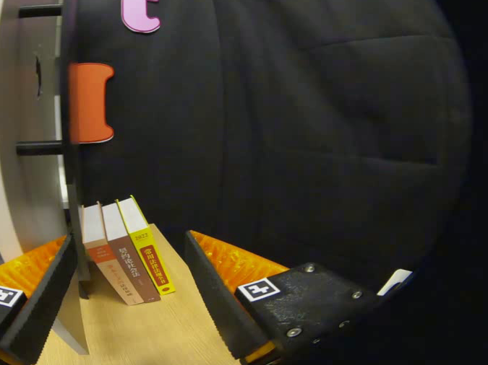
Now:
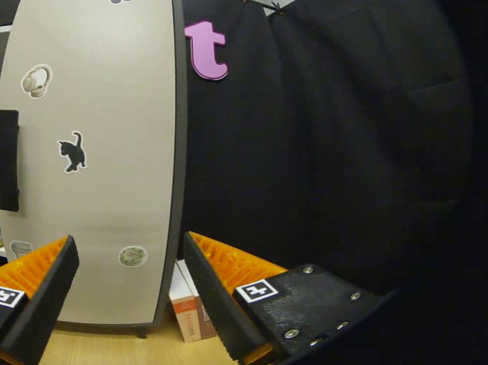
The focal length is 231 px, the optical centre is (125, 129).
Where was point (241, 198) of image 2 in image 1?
[182, 149]
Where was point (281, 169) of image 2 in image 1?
[223, 120]
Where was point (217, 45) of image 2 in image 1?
[149, 2]
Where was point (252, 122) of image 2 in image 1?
[187, 73]
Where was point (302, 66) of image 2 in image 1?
[241, 20]
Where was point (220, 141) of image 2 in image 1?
[153, 92]
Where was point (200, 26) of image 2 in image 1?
out of view
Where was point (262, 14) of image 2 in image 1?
out of view
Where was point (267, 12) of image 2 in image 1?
out of view
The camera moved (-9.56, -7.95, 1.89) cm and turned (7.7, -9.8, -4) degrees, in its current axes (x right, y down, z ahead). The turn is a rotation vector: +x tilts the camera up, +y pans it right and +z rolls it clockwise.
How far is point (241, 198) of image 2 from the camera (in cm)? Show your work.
Same point in image 1: (182, 149)
Lens distortion: too large to triangulate
Depth ≈ 75.6 cm
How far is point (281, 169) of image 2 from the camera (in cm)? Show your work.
Same point in image 1: (223, 120)
Lens distortion: too large to triangulate
Depth ≈ 76.5 cm
